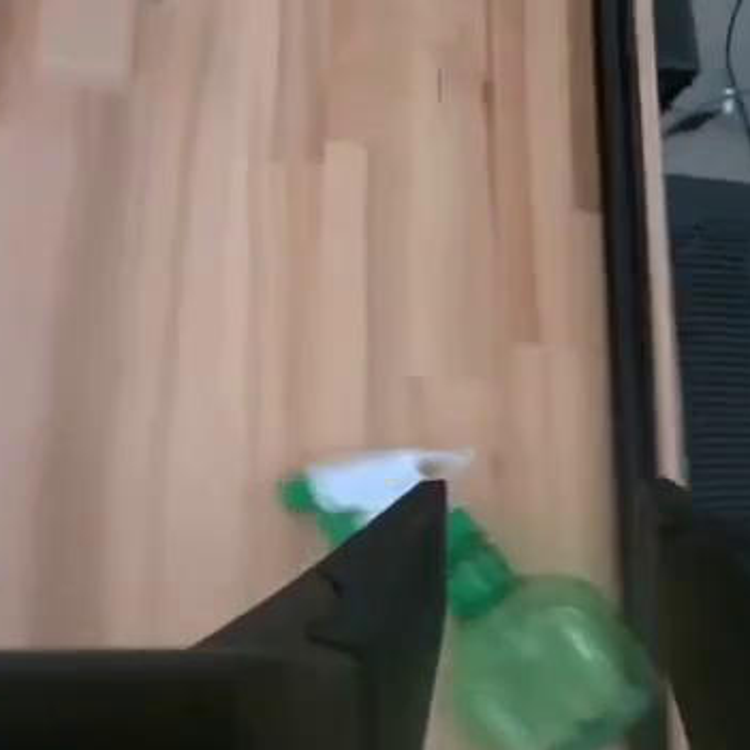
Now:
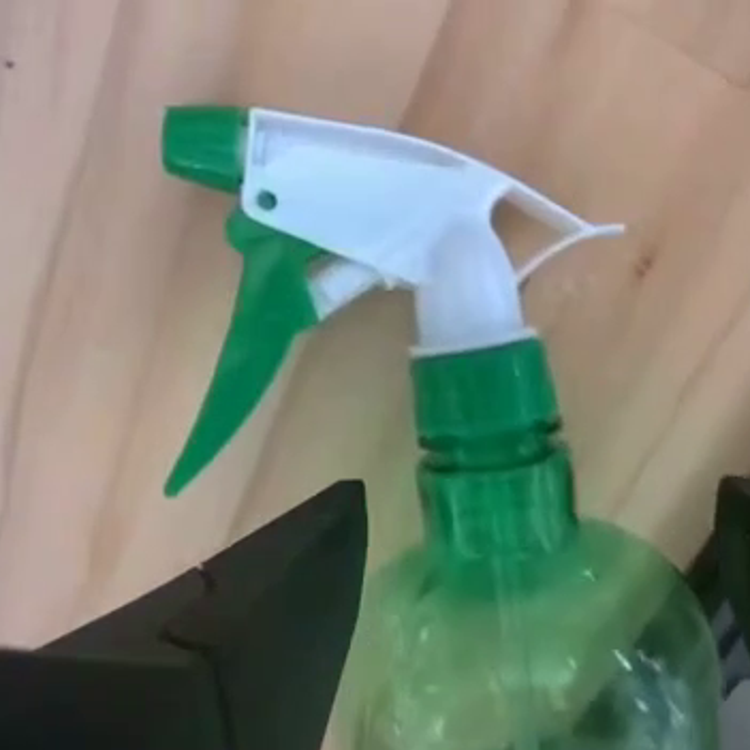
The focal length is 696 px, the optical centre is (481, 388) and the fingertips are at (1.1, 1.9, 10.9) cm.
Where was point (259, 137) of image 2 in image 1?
[316, 477]
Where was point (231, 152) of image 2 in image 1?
[307, 491]
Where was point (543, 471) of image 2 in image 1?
[483, 556]
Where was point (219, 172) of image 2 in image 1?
[306, 501]
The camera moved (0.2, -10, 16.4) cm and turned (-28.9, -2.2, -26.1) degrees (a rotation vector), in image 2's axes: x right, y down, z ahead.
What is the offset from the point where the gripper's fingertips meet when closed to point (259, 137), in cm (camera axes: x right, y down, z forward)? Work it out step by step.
Same point in image 1: (316, 477)
Lens distortion: small
With the camera's turn undone = (316, 477) rotated by (28.9, 2.2, 26.1) degrees = (390, 40)
Parallax in x = 390 - 259 = 131 px
Pixels from centre = 390 - 481 = -91 px
Depth = (focal length × move right - pixels from centre × move ahead) / parallax = (696 × 0.2 - (-91) × 16.4) / 131 = (139.2 - (-1492.4)) / 131 = 1631.6 / 131 = 12.5 cm
Right of the camera = (x - centre x) × depth / focal length = (259 - 481) × 12.5 / 696 = -4.0 cm
Down from the camera = (y - centre y) × depth / focal length = (137 - 388) × 12.5 / 696 = -4.5 cm
From the fingertips = (right, down, depth) - fingertips = (-4.0, -4.5, 12.5) - (1.1, 1.9, 10.9) = (-5.1, -6.4, 1.6) cm
Between the fingers? no
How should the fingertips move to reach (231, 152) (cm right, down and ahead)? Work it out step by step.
Same point in image 1: (307, 491)
Lens distortion: small
With the camera's turn undone = (307, 491) rotated by (28.9, 2.2, 26.1) degrees = (376, 50)
Parallax in x = 376 - 231 = 145 px
Pixels from centre = 376 - 481 = -105 px
Depth = (focal length × move right - pixels from centre × move ahead) / parallax = (696 × 0.2 - (-105) × 16.4) / 145 = (139.2 - (-1722)) / 145 = 1861.2 / 145 = 12.8 cm
Right of the camera = (x - centre x) × depth / focal length = (231 - 481) × 12.8 / 696 = -4.6 cm
Down from the camera = (y - centre y) × depth / focal length = (152 - 388) × 12.8 / 696 = -4.3 cm
From the fingertips = (right, down, depth) - fingertips = (-4.6, -4.3, 12.8) - (1.1, 1.9, 10.9) = (-5.7, -6.2, 1.9) cm
Between the fingers? no
